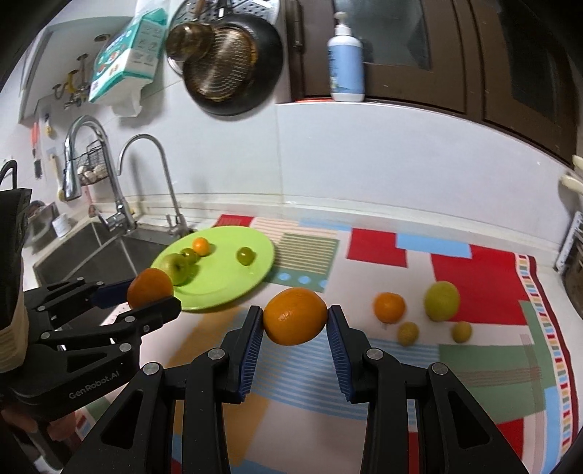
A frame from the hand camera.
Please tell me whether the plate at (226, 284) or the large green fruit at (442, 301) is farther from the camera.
the plate

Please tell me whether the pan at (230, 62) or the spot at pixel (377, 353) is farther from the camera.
the pan at (230, 62)

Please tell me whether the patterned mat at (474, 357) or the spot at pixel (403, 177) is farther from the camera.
the spot at pixel (403, 177)

